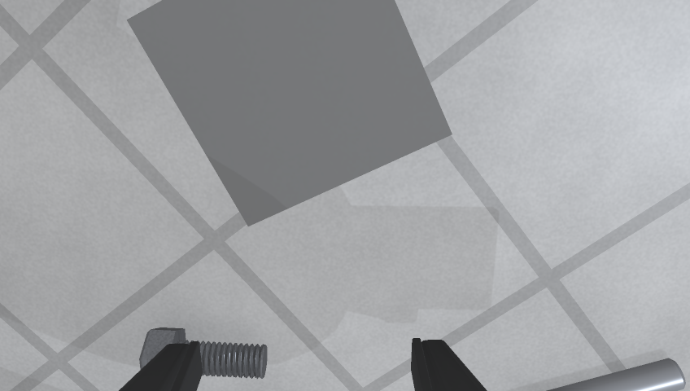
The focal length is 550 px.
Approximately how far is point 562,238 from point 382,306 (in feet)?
0.142

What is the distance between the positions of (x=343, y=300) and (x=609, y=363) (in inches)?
2.60

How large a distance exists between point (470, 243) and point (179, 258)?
6.6cm

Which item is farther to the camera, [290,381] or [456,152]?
[290,381]

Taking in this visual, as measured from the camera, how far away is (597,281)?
0.124 meters

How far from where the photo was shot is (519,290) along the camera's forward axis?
0.412ft

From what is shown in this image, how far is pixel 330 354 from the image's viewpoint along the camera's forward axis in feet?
0.438

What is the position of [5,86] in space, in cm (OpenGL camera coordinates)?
(-7.0, 2.3, -11.3)

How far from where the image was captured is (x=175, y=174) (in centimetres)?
11.9

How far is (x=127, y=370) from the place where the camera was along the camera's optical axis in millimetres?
137

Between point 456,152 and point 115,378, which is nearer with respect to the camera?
point 456,152

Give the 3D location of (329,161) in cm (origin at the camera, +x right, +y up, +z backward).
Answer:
(-0.2, 0.5, -8.1)

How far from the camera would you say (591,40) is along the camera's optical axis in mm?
106

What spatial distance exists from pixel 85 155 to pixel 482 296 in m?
0.094

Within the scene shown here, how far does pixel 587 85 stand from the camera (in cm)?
10.9

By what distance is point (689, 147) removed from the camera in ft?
0.370
